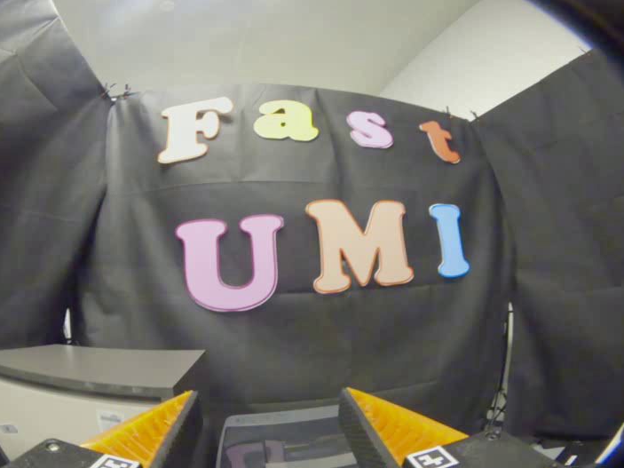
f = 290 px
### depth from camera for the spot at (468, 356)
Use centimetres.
90.1

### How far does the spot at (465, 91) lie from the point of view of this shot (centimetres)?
139.0

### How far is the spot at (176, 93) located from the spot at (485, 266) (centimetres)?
145.0

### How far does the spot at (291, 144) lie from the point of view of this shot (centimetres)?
97.5

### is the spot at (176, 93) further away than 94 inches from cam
no

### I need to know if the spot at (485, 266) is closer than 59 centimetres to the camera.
no

